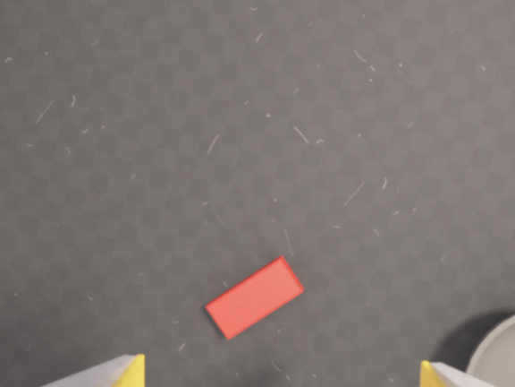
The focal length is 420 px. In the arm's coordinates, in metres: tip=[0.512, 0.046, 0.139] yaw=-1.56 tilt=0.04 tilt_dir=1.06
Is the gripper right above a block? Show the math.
Block: pixel (254, 297)
Spot straight below the gripper: (290, 298)
Offset right in the image ~ -0.019 m
Offset up in the image ~ 0.000 m
Image right, in the arm's axes = (cos(yaw), sin(yaw)) = (cos(-1.56), sin(-1.56)) = (0.011, -1.000)
Image up, in the arm's axes = (-sin(yaw), cos(yaw)) = (1.000, 0.011)
Move = offset right * image right + offset up * image up = -0.019 * (0.011, -1.000) + 0.000 * (1.000, 0.011) = (0.000, 0.019) m
Target = tip + move = (0.512, 0.046) + (0.000, 0.019) = (0.512, 0.065) m
Distance to move = sqrt(0.000**2 + 0.019**2) = 0.019 m
Lined up (within 0.02 m)? 0.019 < 0.02, so yes
